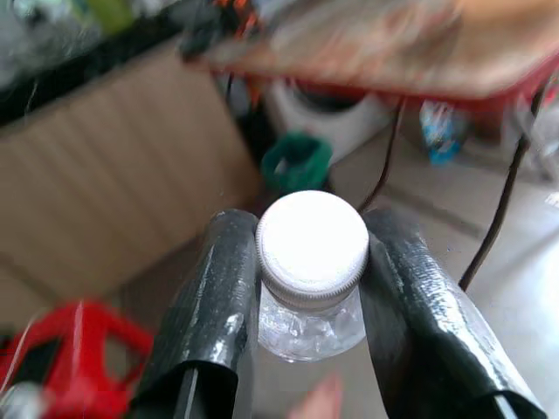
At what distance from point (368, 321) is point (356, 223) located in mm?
24

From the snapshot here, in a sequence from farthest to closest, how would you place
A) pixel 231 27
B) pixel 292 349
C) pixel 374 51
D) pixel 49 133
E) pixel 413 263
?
pixel 49 133
pixel 231 27
pixel 374 51
pixel 292 349
pixel 413 263

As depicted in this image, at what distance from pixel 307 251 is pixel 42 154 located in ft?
3.947

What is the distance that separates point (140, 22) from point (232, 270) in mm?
1227

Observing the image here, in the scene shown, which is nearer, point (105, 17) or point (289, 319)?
point (289, 319)

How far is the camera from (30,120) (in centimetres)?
98.9

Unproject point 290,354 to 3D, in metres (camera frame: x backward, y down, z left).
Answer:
(-0.111, 0.046, -0.003)

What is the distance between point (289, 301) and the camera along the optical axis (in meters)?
0.084

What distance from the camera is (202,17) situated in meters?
0.871

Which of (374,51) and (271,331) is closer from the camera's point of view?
(271,331)

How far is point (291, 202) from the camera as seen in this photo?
91 mm

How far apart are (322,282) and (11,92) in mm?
1184

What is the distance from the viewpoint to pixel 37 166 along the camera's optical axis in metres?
1.045

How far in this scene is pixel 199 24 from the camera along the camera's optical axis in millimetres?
877

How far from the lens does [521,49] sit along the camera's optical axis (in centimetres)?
27.1

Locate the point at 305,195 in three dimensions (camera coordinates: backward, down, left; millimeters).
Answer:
(-92, -4, -6)

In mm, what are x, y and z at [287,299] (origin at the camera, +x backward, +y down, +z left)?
(-83, 21, -2)

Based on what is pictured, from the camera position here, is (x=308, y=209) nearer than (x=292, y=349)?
Yes

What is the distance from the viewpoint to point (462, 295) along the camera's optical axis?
0.062 metres

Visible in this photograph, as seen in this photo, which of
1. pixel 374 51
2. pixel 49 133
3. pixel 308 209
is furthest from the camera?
pixel 49 133

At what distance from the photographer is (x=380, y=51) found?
40.8cm
